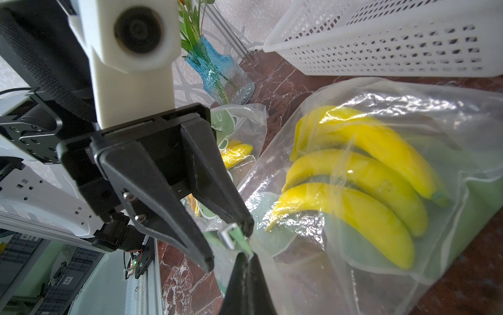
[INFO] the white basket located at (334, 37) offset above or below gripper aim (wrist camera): up: 11.4 centimeters
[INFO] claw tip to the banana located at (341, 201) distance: 12.1 centimeters
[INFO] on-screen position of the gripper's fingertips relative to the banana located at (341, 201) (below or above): below
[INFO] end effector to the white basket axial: 18.2 centimeters
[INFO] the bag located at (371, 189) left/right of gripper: right
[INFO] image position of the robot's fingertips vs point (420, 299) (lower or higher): higher
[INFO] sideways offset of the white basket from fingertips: right: 10.2 centimeters
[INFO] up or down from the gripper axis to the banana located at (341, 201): down
